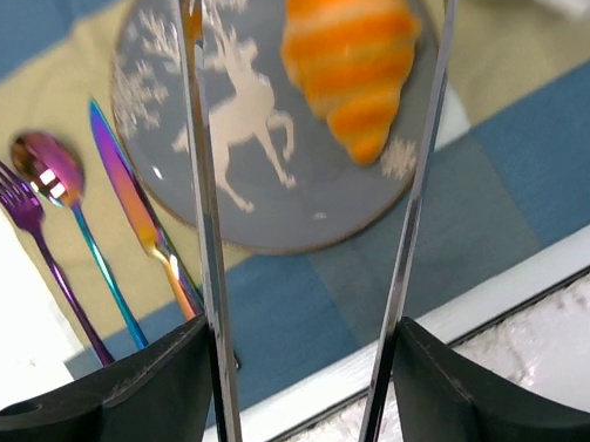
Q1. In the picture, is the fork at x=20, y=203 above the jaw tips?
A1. Yes.

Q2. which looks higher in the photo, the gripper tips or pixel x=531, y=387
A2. The gripper tips are higher in the photo.

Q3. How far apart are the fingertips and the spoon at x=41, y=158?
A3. Estimated at 9.9 in.

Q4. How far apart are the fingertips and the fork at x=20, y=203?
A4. Estimated at 11.1 in.

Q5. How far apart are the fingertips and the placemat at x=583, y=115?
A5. Estimated at 10.2 in.

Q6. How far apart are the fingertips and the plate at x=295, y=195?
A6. Estimated at 6.7 in.

